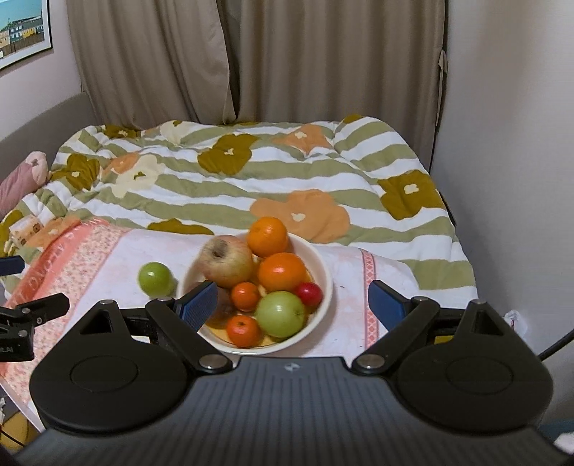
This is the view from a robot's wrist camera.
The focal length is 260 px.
| the surface at x=182, y=87 distance from lens | 1.265 meters |
| depth of the surface at x=139, y=53 | 1.107 meters |
| the surface at x=341, y=437 camera distance | 0.035 meters |
| the surface at x=447, y=357 z-depth | 0.052 meters |
| nearest pick (the surface at x=106, y=316, the surface at x=463, y=46) | the surface at x=106, y=316 |
